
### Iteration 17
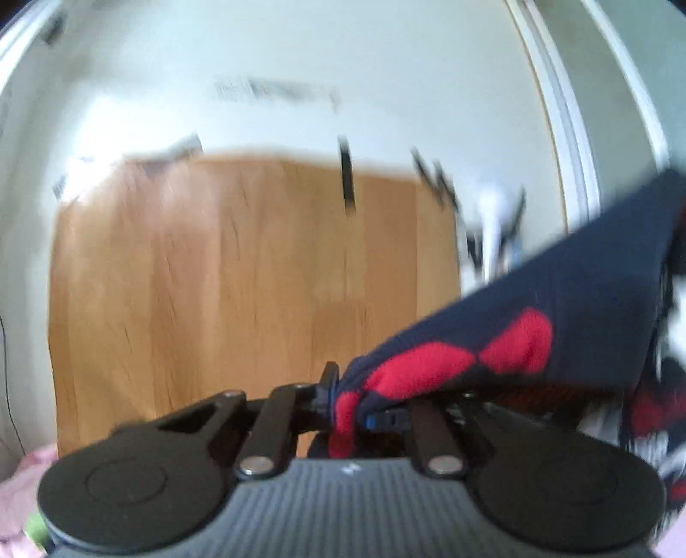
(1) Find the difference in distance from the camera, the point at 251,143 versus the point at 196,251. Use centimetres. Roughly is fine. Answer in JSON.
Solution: {"value_cm": 11}

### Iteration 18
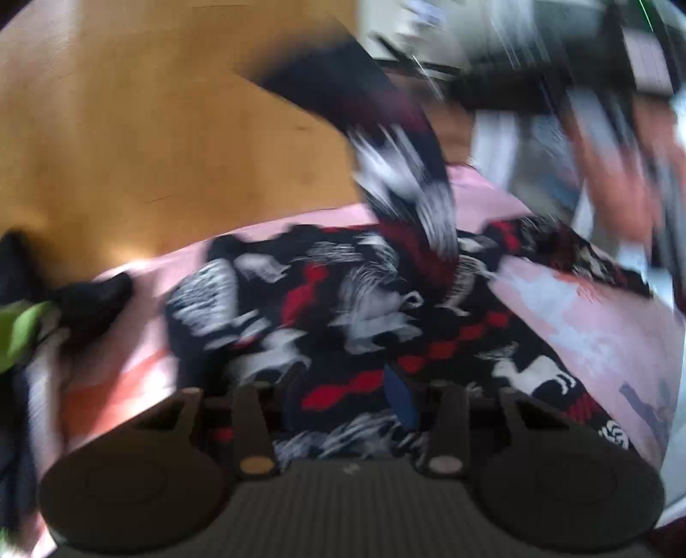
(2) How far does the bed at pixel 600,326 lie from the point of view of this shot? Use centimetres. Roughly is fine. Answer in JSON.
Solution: {"value_cm": 28}
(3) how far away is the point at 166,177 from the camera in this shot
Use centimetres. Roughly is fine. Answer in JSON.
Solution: {"value_cm": 35}
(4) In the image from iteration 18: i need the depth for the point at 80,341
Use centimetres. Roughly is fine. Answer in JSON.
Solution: {"value_cm": 21}
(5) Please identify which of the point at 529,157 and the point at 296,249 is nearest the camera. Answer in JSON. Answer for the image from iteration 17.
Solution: {"value": "point at 296,249"}

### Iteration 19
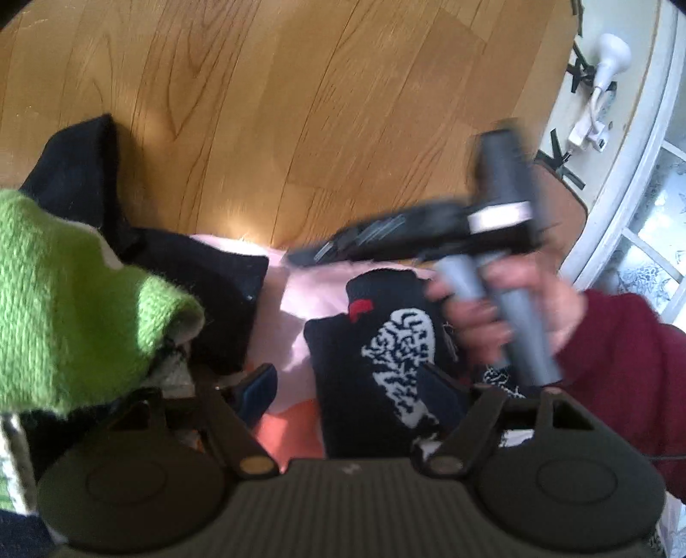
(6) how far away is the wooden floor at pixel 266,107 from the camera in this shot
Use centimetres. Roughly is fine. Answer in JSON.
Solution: {"value_cm": 25}

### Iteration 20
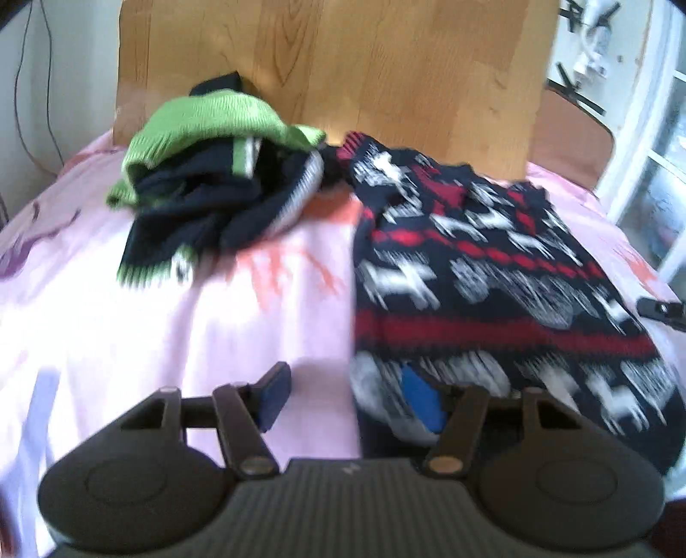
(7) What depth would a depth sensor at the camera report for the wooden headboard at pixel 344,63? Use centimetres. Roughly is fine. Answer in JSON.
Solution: {"value_cm": 39}

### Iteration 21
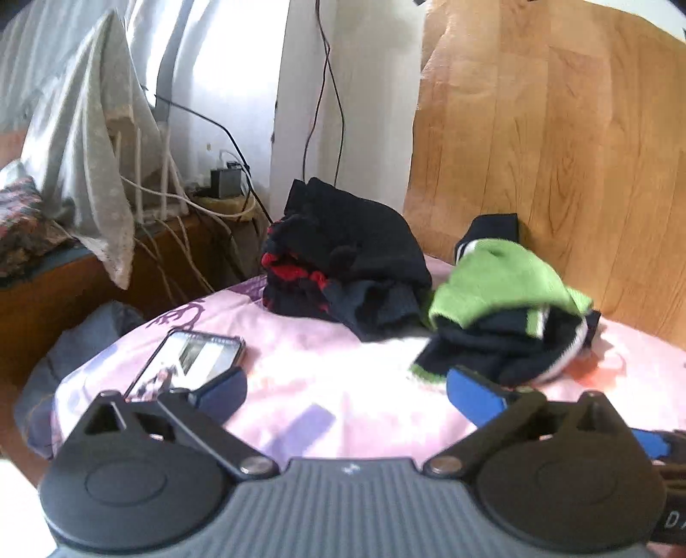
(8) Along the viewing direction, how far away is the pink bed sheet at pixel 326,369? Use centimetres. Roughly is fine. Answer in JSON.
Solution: {"value_cm": 22}
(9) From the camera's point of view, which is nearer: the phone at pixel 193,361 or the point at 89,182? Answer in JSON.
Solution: {"value": "phone at pixel 193,361"}
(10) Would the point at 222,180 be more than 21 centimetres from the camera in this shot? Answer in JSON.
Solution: {"value": true}
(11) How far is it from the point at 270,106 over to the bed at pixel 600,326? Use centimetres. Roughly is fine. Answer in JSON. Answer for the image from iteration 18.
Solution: {"value_cm": 48}
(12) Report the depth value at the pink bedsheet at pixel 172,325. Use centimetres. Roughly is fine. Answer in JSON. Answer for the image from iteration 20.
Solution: {"value_cm": 17}
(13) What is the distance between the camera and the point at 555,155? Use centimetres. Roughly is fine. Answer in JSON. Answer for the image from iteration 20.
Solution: {"value_cm": 54}
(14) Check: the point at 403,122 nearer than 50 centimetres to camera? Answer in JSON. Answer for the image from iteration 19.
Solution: {"value": true}
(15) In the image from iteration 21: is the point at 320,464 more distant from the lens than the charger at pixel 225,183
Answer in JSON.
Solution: {"value": false}
